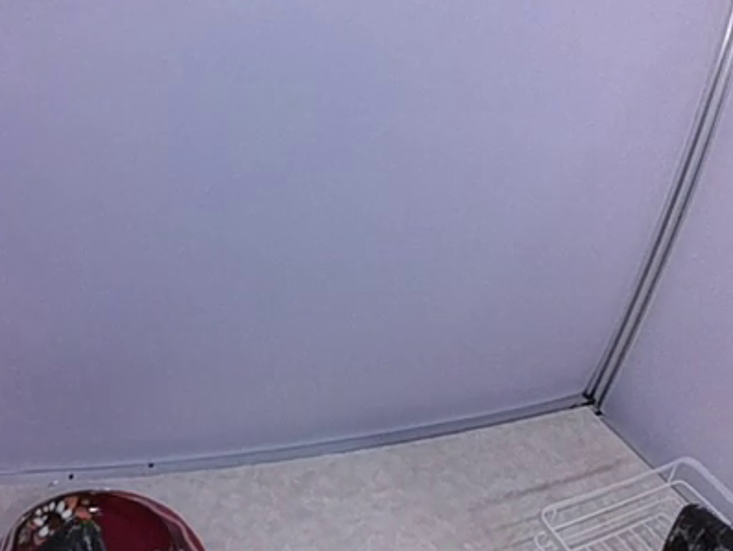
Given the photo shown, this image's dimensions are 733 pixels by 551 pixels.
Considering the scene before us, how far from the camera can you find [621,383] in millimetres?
1127

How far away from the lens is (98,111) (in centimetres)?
55.4

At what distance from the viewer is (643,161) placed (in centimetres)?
91.8

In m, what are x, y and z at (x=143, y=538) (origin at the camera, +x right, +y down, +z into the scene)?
(-0.224, 0.266, 0.596)

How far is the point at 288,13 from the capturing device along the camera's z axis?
585mm

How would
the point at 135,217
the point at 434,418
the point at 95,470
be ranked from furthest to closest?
the point at 434,418, the point at 95,470, the point at 135,217

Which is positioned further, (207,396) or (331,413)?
(331,413)

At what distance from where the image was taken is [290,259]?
2.391 ft

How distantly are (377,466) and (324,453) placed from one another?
75 millimetres

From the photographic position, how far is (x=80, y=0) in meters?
0.494

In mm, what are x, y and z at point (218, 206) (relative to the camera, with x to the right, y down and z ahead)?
(-152, -70, 657)

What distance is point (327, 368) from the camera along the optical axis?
0.837m

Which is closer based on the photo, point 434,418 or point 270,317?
point 270,317

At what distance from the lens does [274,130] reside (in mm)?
642

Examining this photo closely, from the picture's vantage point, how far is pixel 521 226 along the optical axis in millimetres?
865

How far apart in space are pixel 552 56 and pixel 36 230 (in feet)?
2.029

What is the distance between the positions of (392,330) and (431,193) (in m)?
0.194

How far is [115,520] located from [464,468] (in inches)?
19.15

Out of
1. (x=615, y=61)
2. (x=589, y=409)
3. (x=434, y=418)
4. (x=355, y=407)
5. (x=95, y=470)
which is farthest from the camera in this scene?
(x=589, y=409)

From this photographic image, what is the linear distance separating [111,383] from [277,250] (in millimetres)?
247

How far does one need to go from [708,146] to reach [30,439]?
1066 mm

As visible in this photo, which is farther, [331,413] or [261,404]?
[331,413]

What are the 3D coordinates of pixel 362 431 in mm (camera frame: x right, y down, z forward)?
(-6, 227, 932)
